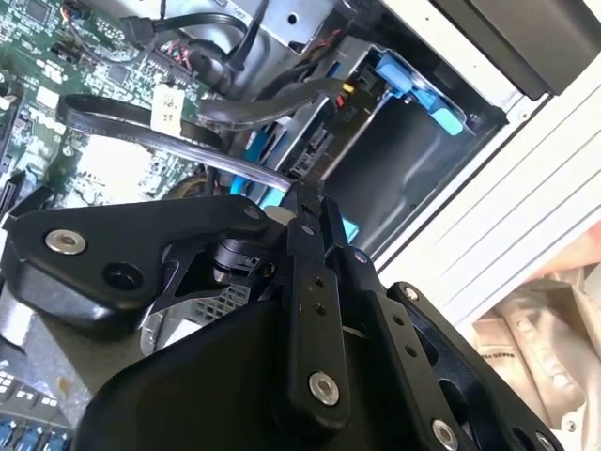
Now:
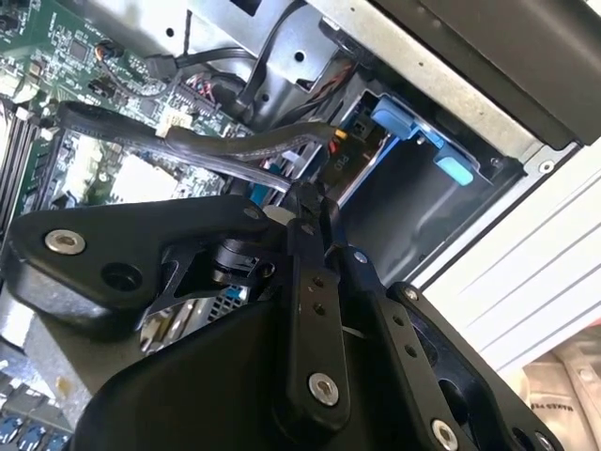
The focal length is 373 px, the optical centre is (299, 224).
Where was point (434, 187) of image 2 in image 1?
[415, 146]
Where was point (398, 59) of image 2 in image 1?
[407, 13]
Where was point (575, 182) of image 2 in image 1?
[519, 149]
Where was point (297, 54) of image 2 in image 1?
[290, 17]
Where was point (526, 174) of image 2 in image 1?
[508, 122]
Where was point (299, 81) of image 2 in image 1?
[290, 44]
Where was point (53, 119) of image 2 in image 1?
[8, 87]
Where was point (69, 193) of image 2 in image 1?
[27, 170]
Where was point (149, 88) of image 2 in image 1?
[119, 54]
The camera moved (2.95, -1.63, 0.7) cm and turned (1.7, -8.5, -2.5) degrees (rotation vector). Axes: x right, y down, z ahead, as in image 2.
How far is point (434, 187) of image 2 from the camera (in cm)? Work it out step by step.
Match in image 1: (415, 146)
Lens distortion: small
With the camera's turn undone = (415, 146) rotated by (-1.7, 8.5, 2.5) degrees = (482, 160)
Shift in x = 482 − 434 = 48 px
Pixels from centre = 482 − 299 = 183 px
Depth = (focal length × move right − pixels from centre × move ahead) ÷ shift = (373 × 2.95 − 183 × 0.7) ÷ 48 = (1100.35 − 128.1) ÷ 48 = 972.25 ÷ 48 = 20.3 cm
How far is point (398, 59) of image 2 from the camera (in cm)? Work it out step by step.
Match in image 1: (407, 13)
Lens distortion: small
With the camera's turn undone = (407, 13) rotated by (-1.7, 8.5, 2.5) degrees = (477, 22)
Shift in x = 477 − 398 = 79 px
Pixels from centre = 477 − 299 = 178 px
Depth = (focal length × move right − pixels from centre × move ahead) ÷ shift = (373 × 2.95 − 178 × 0.7) ÷ 79 = (1100.35 − 124.6) ÷ 79 = 975.75 ÷ 79 = 12.4 cm
